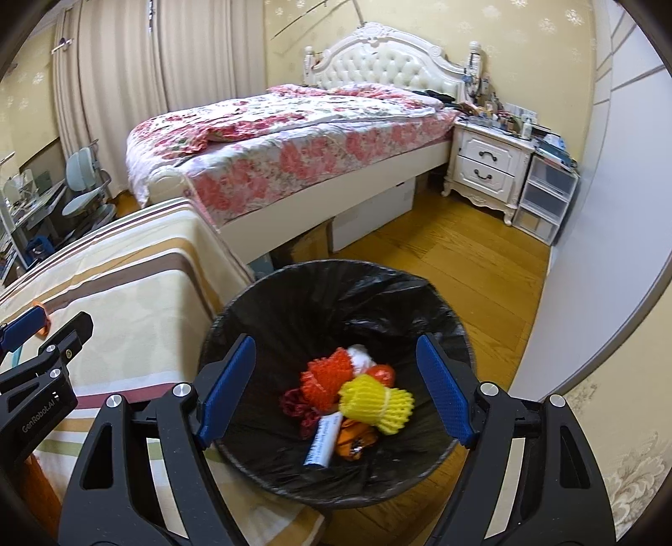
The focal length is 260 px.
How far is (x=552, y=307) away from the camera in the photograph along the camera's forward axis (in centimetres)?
69.5

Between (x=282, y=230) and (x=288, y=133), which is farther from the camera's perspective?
(x=282, y=230)

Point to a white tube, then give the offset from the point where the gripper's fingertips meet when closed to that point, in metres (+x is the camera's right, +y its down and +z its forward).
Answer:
(324, 439), offset (-0.015, 0.145, 0.108)

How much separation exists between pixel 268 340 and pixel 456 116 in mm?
1671

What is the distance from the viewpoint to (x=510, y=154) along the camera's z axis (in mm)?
1150

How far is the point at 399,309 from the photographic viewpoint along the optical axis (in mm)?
288

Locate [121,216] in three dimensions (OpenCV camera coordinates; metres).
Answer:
(-1.934, -0.489, 1.685)

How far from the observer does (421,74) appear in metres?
1.503

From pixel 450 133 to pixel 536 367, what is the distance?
1.409 m

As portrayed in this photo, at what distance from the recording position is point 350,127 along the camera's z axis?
2.705ft

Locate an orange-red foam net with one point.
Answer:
(328, 378)

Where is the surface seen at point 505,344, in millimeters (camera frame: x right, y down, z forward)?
(639, 277, 804)

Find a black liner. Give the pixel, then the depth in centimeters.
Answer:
(294, 303), 32.3 centimeters

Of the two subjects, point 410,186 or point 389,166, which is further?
point 410,186

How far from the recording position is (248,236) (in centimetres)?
75.8

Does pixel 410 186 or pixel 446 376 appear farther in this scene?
pixel 410 186

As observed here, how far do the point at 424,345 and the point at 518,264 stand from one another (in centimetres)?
138.6

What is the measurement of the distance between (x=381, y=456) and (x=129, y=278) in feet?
1.063

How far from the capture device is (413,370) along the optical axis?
0.271 metres

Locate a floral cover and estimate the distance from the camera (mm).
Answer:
(294, 139), 690 mm

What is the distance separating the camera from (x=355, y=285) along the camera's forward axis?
0.317 meters

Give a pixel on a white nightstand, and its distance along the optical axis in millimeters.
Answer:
[487,168], 1301 millimeters

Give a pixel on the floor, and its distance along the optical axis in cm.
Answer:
(462, 269), 111.4 cm
